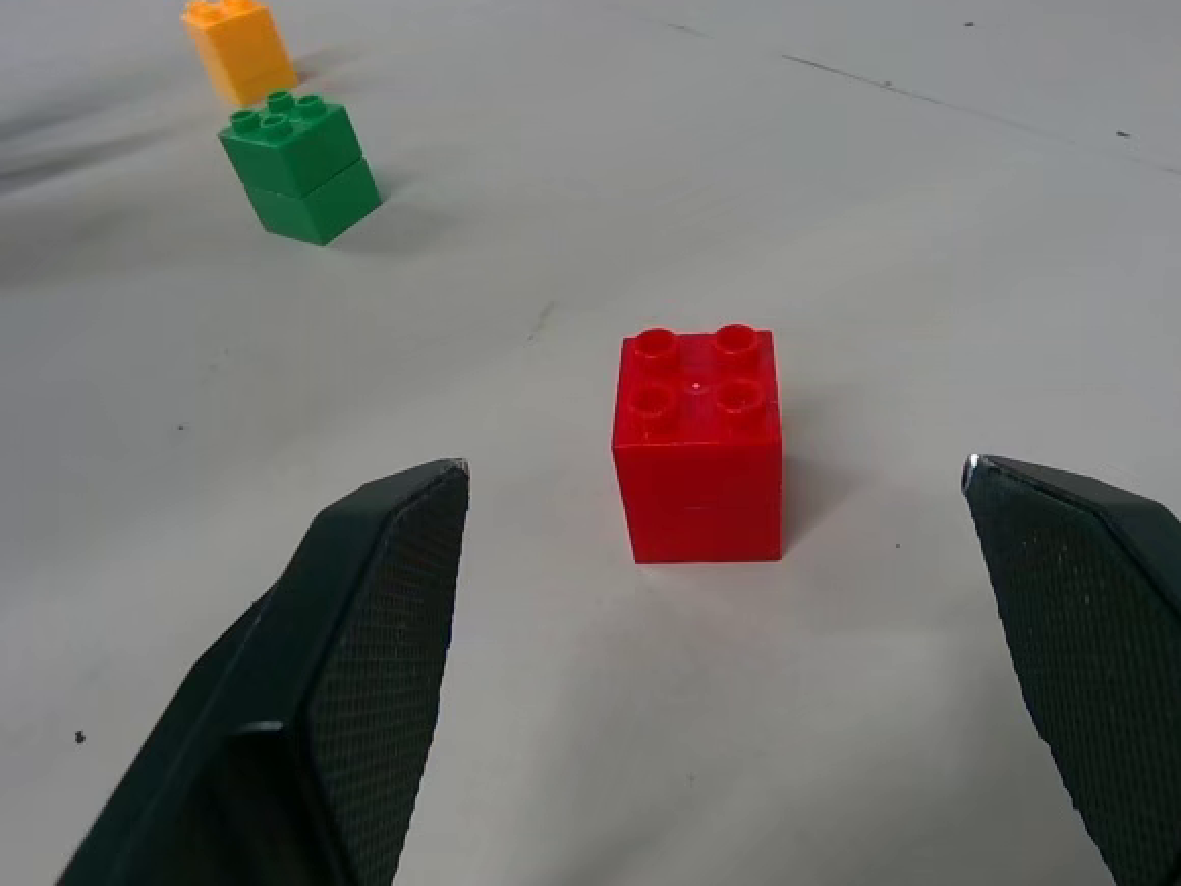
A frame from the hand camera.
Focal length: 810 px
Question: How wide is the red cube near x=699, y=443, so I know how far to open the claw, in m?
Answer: It's about 0.029 m across.

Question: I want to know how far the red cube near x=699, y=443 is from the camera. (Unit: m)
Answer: I'd estimate 0.140 m.

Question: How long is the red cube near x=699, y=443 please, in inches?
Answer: It's 1.7 in long.

